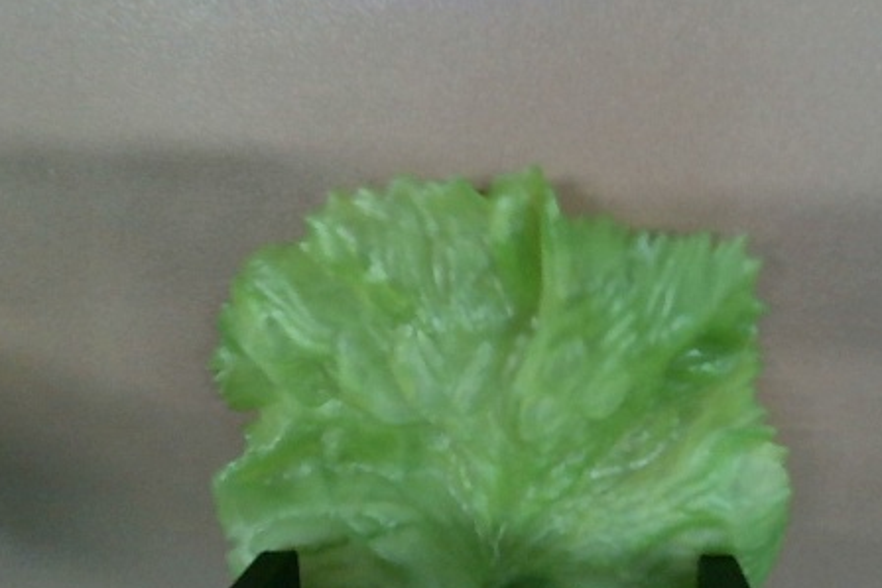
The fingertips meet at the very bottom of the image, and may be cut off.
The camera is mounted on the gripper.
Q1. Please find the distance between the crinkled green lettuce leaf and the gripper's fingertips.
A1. The distance separating the crinkled green lettuce leaf from the fingertips is 0.043 m.

